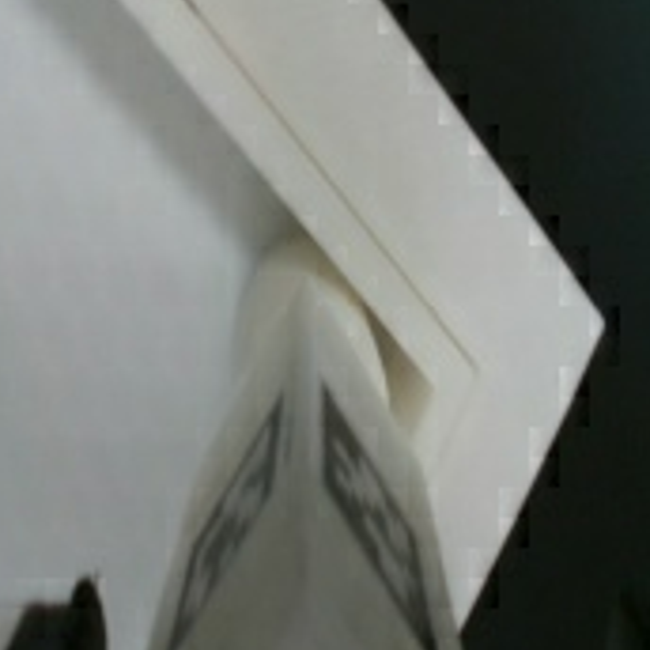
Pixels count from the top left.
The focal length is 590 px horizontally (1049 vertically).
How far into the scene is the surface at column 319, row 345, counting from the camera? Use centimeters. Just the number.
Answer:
8.4
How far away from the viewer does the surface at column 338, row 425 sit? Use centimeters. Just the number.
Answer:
7.6
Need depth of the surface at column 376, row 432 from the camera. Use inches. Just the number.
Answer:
3.5
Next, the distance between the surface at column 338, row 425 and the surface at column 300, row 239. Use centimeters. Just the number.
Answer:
6.9
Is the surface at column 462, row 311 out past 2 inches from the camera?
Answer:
Yes
